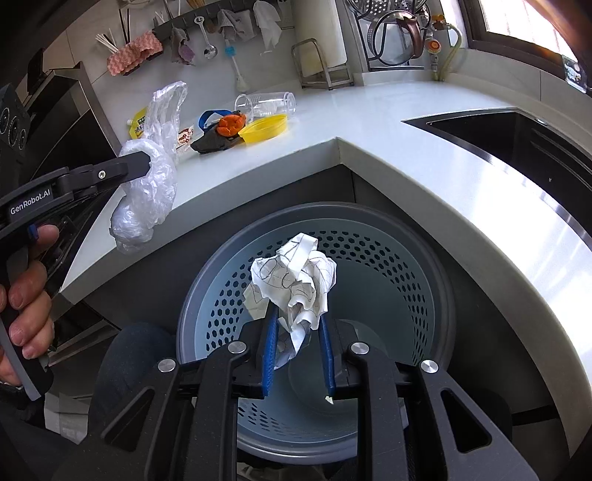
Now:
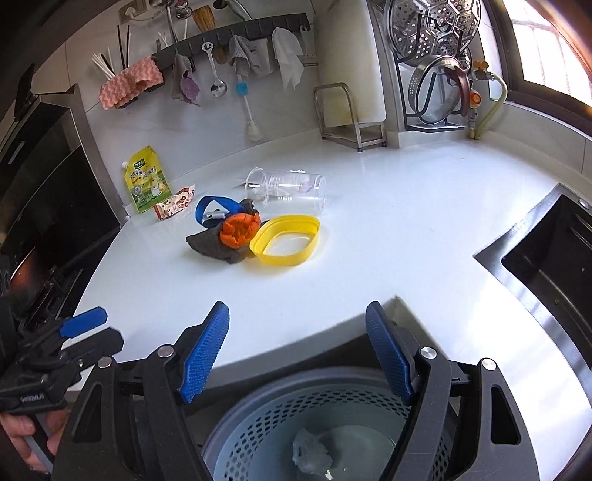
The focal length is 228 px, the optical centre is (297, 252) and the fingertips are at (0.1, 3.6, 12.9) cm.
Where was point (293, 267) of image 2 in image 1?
[268, 139]
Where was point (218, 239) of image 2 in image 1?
[215, 132]
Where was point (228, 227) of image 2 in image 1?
[223, 122]
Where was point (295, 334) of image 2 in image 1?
[267, 160]
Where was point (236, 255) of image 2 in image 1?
[228, 143]
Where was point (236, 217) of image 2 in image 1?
[228, 115]
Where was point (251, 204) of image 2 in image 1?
[239, 112]
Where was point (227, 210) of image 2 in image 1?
[222, 116]
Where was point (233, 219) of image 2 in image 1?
[226, 117]
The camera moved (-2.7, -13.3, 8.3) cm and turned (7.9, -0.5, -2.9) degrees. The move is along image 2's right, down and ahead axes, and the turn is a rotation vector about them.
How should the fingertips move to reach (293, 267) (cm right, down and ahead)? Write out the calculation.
Match in image 1: (268, 139)
Lens distortion: too large to triangulate
Depth: about 22.6 cm
Right of the camera = (x - centre x) * depth / focal length = (293 - 297) * 22.6 / 228 = -0.4 cm
Down from the camera = (y - centre y) * depth / focal length = (267 - 252) * 22.6 / 228 = 1.5 cm
From the fingertips = (right, down, depth) - fingertips = (-0.4, 1.5, 22.6) - (0.1, 3.6, 12.9) = (-0.5, -2.1, 9.7) cm
Between the fingers? no
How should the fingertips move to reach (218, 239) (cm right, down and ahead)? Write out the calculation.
Match in image 1: (215, 132)
Lens distortion: too large to triangulate
Depth: about 24.1 cm
Right of the camera: about -8.7 cm
Down from the camera: about -1.5 cm
From the fingertips = (right, down, depth) - fingertips = (-8.7, -1.5, 24.1) - (0.1, 3.6, 12.9) = (-8.8, -5.1, 11.2) cm
Between the fingers? no
